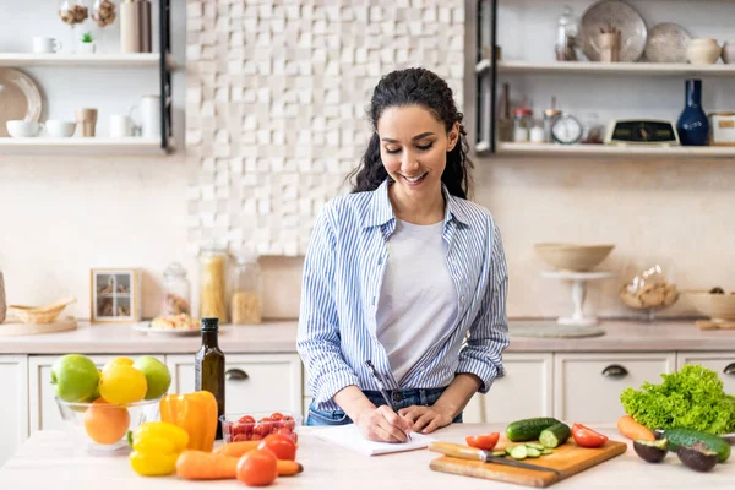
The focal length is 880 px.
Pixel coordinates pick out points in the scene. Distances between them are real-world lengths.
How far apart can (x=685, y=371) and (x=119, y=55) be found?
8.25 ft

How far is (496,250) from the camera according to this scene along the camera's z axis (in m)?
2.09

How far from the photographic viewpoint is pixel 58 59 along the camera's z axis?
11.3 ft

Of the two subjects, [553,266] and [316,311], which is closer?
[316,311]

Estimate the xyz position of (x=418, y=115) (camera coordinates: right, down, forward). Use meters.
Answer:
(0.11, -0.28, 1.89)

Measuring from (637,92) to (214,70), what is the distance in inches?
72.6

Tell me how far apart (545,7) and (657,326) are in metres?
1.45

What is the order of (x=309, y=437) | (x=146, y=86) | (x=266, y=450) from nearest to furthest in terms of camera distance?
(x=266, y=450)
(x=309, y=437)
(x=146, y=86)

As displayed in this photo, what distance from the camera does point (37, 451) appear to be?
5.50 feet

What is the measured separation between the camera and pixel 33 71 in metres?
3.68

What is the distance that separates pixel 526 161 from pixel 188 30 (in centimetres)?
155

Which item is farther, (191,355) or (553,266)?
(553,266)

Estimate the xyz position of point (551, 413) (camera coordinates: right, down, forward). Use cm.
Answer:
(69, 63, 327)

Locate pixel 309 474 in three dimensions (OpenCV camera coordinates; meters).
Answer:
(-0.10, 0.41, 1.55)

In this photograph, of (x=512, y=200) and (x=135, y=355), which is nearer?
(x=135, y=355)

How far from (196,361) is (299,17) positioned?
2273 mm

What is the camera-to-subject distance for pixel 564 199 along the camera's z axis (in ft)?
12.7

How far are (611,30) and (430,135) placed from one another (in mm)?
2114

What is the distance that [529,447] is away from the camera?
5.29 feet

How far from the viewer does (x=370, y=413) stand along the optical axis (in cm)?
179

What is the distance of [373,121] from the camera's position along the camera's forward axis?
2.02m

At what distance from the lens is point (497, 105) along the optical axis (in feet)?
12.3

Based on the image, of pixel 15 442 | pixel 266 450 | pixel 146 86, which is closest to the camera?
pixel 266 450
